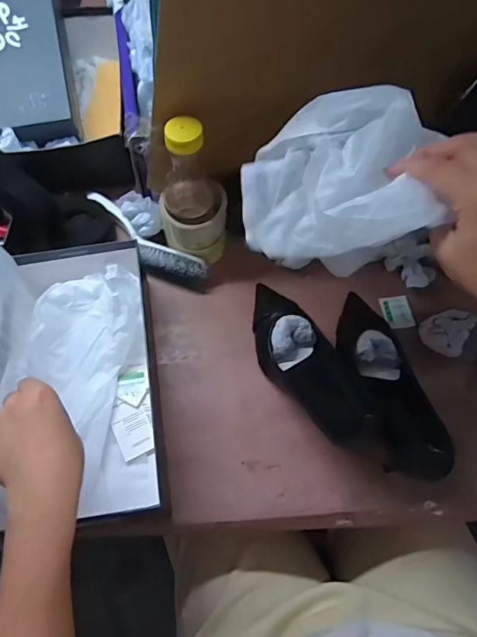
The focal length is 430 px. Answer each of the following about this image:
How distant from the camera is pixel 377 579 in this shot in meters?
0.48

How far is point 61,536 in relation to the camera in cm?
30.2

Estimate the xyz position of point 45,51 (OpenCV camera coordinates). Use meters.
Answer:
(-0.276, -0.380, 0.593)

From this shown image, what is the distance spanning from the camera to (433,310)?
1.894ft

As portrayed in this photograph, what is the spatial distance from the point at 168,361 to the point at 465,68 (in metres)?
0.46

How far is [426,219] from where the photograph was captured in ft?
1.04

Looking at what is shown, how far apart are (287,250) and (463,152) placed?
137 millimetres

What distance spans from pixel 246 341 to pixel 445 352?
23.5cm

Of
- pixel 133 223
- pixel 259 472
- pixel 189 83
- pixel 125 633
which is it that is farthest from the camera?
pixel 125 633

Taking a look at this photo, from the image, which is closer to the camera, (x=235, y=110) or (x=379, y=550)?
(x=235, y=110)

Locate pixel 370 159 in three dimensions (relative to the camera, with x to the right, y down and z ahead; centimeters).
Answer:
(10.0, -12.2, 34.2)

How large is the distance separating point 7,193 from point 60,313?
174mm

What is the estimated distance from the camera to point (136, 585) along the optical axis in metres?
1.03

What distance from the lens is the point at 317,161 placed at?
0.34 metres

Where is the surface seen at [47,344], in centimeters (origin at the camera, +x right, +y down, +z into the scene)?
(-23.7, 3.2, 51.4)

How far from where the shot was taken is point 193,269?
55.4cm

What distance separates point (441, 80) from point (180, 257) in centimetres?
35.2

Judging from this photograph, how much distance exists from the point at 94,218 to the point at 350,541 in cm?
56.2

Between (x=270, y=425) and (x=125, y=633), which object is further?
(x=125, y=633)

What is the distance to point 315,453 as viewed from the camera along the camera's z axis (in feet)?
1.60

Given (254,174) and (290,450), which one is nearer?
(254,174)

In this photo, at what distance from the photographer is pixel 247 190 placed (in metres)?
0.40

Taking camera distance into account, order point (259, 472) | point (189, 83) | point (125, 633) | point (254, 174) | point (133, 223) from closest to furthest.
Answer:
point (254, 174) < point (189, 83) < point (259, 472) < point (133, 223) < point (125, 633)
